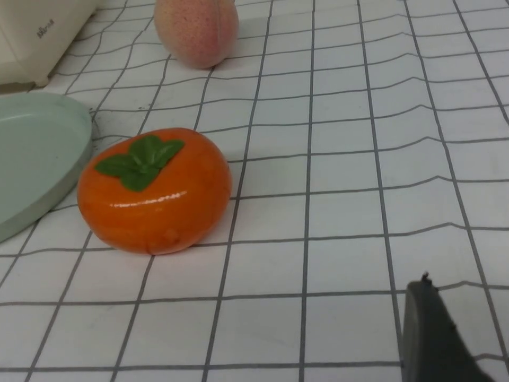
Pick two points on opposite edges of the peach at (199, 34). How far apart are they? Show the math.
True size ≈ 7.0 cm
Opposite edges: (157, 34), (237, 34)
Apparent size = 237 - 157 = 80 px
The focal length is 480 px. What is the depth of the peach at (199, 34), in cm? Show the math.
Depth = focal length · true size / apparent size = 480 · 7.0 / 80 = 42.0 cm
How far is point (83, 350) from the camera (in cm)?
25.5
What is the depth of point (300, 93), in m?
0.402
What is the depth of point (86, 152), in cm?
36.4
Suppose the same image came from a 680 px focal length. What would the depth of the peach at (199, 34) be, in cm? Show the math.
Depth = focal length · true size / apparent size = 680 · 7.0 / 80 = 59.5 cm
